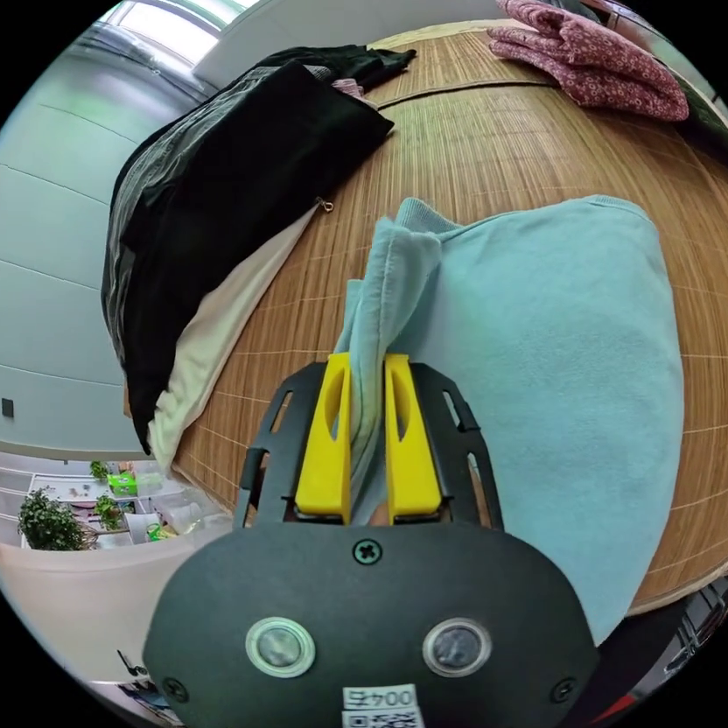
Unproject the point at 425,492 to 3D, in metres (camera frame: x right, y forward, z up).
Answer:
(0.018, 0.062, -0.037)

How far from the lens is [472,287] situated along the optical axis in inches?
7.35

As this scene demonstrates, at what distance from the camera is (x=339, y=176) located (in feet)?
1.094

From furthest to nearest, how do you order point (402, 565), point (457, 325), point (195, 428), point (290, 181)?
1. point (195, 428)
2. point (290, 181)
3. point (457, 325)
4. point (402, 565)

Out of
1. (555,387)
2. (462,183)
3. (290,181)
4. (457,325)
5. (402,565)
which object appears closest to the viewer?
(402,565)

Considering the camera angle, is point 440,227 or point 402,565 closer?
point 402,565

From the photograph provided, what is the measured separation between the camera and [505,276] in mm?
175

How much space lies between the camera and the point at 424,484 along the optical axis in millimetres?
64

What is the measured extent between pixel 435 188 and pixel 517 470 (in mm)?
319

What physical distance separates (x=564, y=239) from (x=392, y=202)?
0.216 m

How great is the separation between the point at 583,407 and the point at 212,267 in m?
0.556

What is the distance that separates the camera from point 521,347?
15.8 cm

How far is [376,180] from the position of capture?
30.3 centimetres

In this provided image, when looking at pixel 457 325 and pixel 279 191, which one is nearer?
pixel 457 325

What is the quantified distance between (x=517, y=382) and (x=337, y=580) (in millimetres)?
169

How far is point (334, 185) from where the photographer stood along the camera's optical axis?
1.123 ft

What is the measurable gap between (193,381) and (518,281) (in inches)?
21.19

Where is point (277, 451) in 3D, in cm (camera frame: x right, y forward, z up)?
(-2.8, 7.3, -2.9)

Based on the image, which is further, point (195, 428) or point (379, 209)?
point (195, 428)

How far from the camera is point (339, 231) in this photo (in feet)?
1.033

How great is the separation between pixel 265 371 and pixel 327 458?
28.3 centimetres

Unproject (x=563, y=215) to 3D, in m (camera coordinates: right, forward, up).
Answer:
(0.184, 0.154, 0.140)

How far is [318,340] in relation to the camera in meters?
0.283
